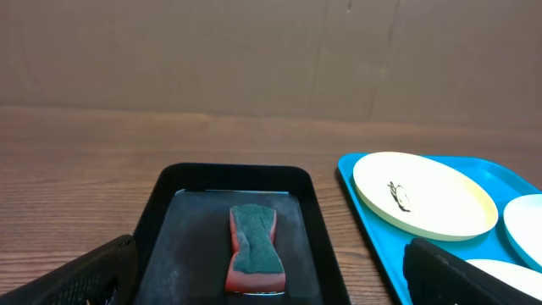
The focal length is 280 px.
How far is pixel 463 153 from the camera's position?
21.13 inches

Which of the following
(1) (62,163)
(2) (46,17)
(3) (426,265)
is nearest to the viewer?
(3) (426,265)

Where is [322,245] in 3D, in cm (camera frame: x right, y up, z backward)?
(5.1, -9.3, -27.9)

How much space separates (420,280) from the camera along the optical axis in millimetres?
86

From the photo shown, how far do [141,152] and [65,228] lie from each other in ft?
0.56

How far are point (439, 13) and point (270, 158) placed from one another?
45.4cm

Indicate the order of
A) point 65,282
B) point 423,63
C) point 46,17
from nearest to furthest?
1. point 65,282
2. point 46,17
3. point 423,63

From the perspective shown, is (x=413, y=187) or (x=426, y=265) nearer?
(x=426, y=265)

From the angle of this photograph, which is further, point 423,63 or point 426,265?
point 423,63

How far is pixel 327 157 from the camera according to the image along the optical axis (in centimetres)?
48.3

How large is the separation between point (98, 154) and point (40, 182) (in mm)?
85

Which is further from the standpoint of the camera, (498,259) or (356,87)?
(356,87)

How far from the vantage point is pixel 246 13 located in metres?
0.52

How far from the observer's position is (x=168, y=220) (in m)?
0.32

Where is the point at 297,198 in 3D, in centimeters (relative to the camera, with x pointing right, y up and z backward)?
(3.4, -6.1, -37.2)

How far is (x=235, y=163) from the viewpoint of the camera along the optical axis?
443mm

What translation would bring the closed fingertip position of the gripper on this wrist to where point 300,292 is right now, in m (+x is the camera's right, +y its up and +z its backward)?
(0.027, -0.097, -0.161)

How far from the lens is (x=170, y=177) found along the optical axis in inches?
13.43

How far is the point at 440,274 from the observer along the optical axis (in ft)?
0.25

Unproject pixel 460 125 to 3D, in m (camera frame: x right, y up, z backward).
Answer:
(0.459, 0.067, -0.666)

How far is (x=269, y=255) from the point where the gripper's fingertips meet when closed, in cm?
17.3

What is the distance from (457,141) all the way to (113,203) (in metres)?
0.65

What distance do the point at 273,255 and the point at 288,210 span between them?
3.88 inches

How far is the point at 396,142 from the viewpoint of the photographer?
0.55m

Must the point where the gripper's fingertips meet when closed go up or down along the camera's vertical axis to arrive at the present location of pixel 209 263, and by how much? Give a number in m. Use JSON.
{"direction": "down", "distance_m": 0.076}

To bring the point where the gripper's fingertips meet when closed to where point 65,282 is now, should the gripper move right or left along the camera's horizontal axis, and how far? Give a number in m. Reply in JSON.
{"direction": "left", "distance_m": 0.047}

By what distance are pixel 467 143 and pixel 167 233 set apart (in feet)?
2.01
